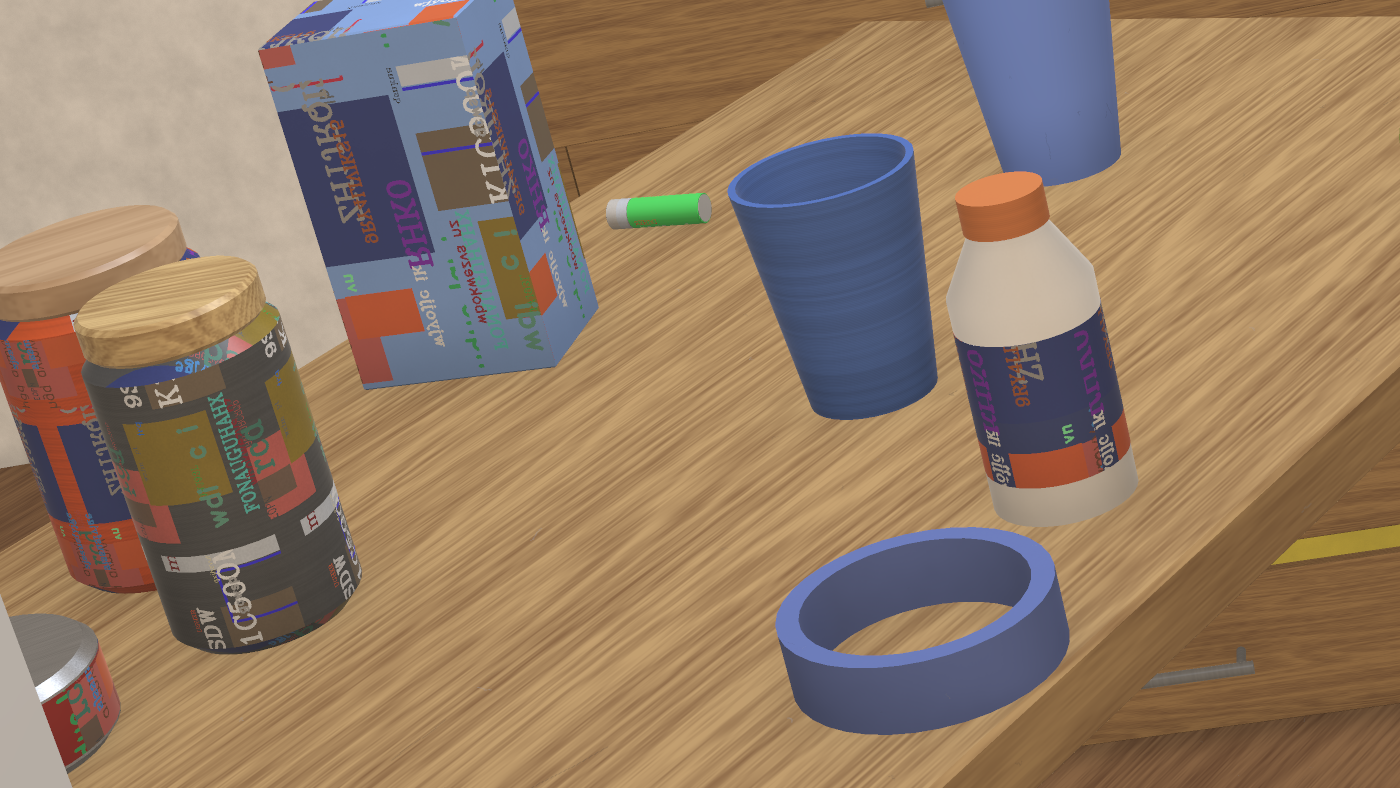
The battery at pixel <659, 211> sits 1.44 metres from the camera.
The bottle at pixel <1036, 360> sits 1.03 metres from the camera.
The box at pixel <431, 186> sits 1.29 metres from the camera.
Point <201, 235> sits 3.71 metres from the camera.
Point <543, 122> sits 1.33 metres from the camera.
